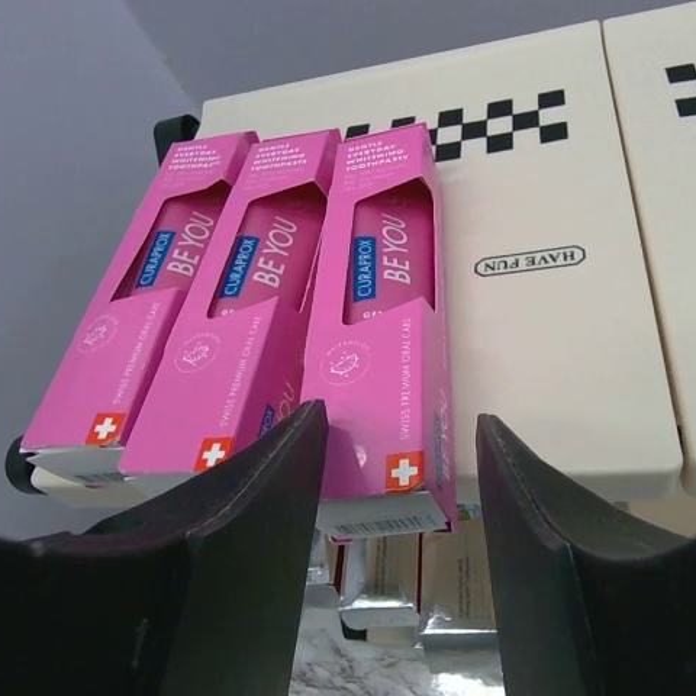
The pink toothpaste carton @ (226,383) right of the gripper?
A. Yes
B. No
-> B
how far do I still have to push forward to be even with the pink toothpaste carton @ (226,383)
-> 2.1cm
